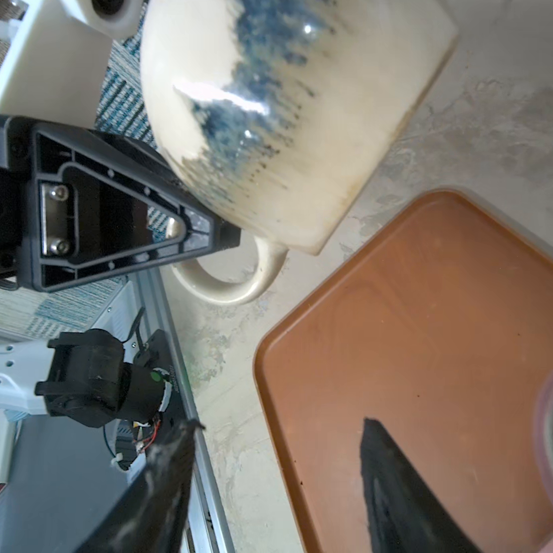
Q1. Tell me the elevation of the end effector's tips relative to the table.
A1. The fingertips are 8.2 in off the table.

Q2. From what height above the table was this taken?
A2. The lens's height over the table is 11.5 in.

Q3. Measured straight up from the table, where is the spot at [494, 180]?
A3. The spot at [494, 180] is 0.0 in above the table.

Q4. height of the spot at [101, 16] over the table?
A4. The spot at [101, 16] is 11.1 in above the table.

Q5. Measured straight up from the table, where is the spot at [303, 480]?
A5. Measured up from the table, the spot at [303, 480] is at 0.0 in.

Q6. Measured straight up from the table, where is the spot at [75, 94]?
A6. Relative to the table, the height of the spot at [75, 94] is 10.8 in.

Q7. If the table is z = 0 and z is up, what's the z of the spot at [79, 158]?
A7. Measured up from the table, the spot at [79, 158] is at 10.5 in.

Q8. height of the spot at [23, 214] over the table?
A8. Measured up from the table, the spot at [23, 214] is at 10.6 in.

